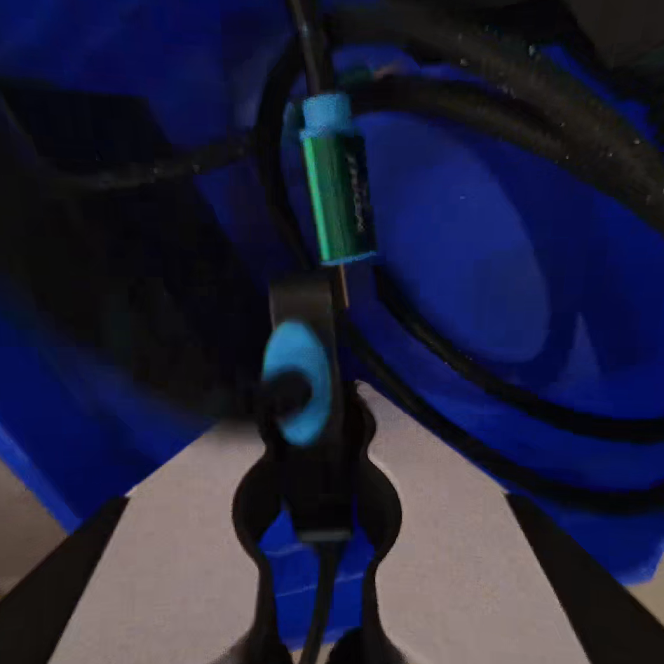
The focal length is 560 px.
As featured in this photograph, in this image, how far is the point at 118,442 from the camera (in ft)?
1.034

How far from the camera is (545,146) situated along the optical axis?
117 millimetres

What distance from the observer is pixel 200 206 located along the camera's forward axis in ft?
0.789

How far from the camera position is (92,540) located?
8.1 centimetres

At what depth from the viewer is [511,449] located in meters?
0.215

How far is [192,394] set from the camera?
0.627 feet

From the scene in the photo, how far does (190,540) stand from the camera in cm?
8.0

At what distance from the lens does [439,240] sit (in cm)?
23.6
